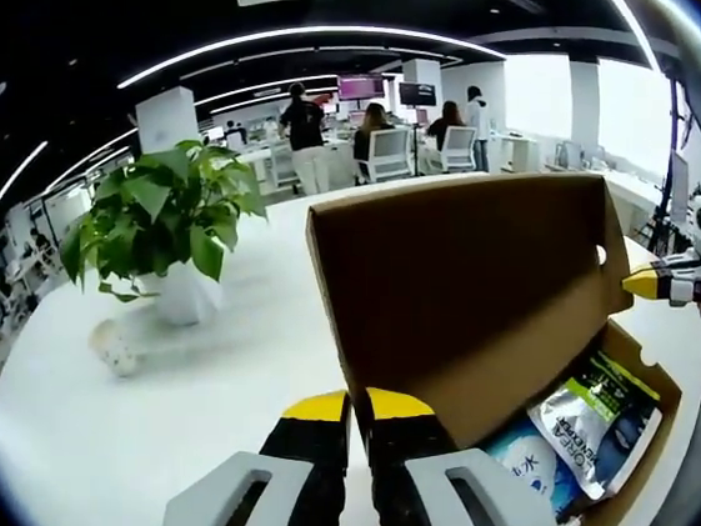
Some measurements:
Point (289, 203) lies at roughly 0.911 metres from the camera.
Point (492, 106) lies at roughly 4.460 metres from the camera.
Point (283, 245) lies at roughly 0.616 metres from the camera.
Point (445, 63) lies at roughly 4.953 metres from the camera.
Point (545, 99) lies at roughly 3.231 metres from the camera.
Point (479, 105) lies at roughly 2.768 metres from the camera.
